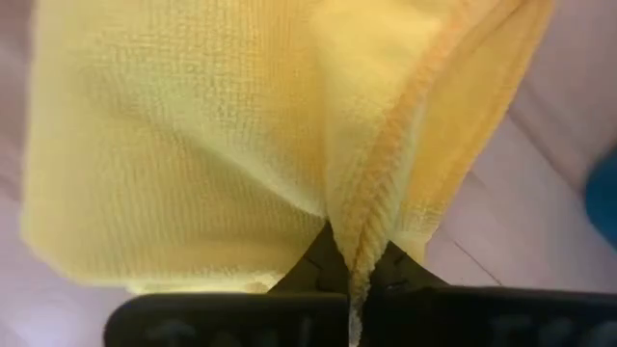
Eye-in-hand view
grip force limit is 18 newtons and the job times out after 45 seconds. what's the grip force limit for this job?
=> the grip force limit is 18 newtons.
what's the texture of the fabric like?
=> ribbed and fuzzy
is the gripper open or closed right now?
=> it looks closed, pinching the thing it's holding.
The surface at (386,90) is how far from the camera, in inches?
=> 4.0 inches
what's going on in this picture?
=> a black gripper is holding a yellow cloth above a pale, wood-look surface, with a bit of something blue at the right edge.
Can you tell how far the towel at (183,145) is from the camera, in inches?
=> 4.3 inches
